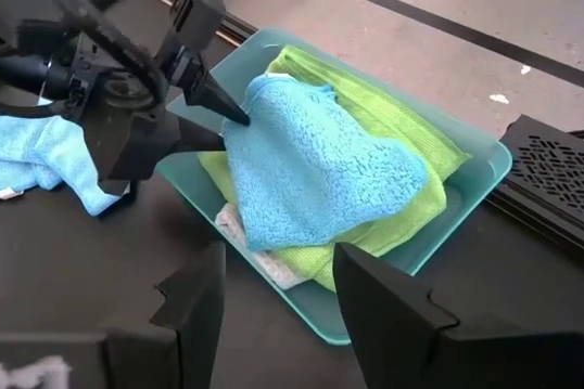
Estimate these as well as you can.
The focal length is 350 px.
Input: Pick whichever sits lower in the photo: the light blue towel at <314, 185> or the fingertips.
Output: the fingertips
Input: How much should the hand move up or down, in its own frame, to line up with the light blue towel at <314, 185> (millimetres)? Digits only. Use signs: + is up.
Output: -26
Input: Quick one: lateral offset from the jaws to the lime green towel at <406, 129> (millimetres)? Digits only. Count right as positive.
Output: +116
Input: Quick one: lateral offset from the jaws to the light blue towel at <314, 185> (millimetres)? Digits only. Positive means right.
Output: +39
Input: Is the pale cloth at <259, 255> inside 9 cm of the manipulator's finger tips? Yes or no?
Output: no
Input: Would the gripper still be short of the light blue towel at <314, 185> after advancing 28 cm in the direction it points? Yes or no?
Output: no
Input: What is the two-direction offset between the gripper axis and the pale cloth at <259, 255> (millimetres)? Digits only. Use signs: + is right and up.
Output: +1, -84
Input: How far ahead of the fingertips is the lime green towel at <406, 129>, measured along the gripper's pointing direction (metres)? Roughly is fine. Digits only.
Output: 0.18
